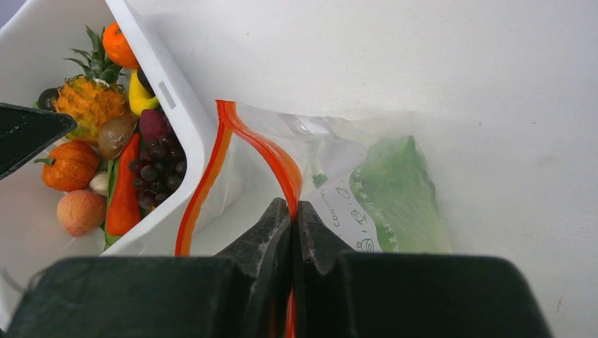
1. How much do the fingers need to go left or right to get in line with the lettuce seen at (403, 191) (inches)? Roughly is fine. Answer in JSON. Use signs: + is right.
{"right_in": 5}
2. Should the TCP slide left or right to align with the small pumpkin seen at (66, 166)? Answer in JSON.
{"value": "left"}
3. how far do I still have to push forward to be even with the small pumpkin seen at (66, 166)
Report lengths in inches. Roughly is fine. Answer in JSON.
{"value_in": 8}
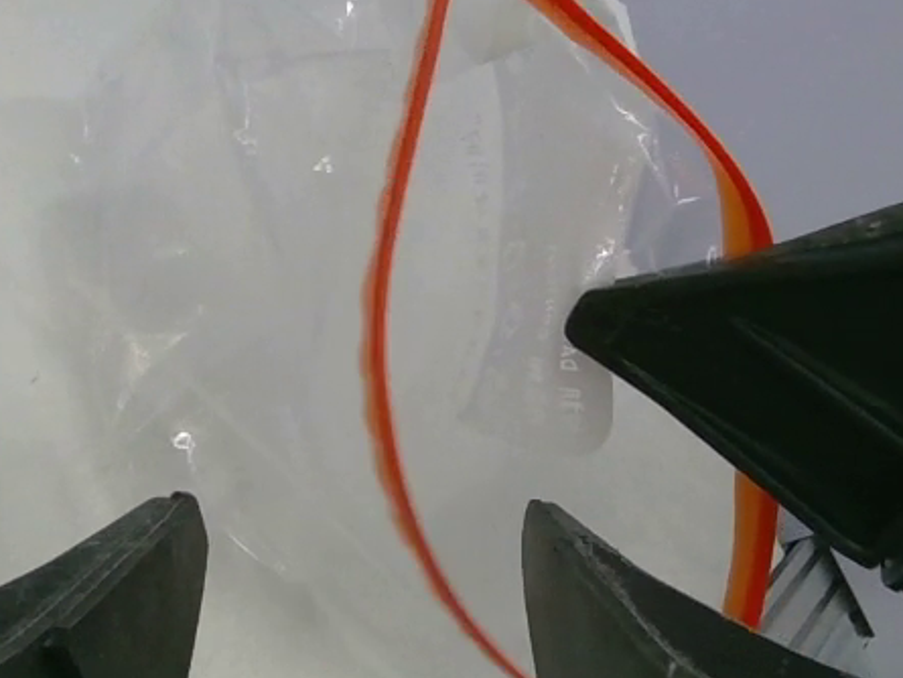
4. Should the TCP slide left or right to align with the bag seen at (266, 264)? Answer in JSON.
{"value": "left"}
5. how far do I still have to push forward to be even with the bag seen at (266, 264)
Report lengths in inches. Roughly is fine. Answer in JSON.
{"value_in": 11}
